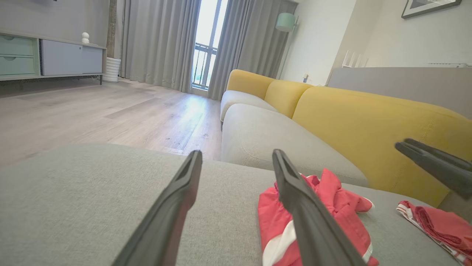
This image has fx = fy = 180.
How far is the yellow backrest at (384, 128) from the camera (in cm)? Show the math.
Physical span ≈ 40.5 cm
Opposite edges: (368, 182), (394, 97)
Span in the image = √((394 - 368)² + (182 - 97)²) = 89 px
Distance = focal length · physical span / span in the image = 180 · 40.5 / 89 = 81.9 cm
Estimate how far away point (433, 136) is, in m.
0.606
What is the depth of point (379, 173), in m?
0.729
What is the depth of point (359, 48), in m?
1.708
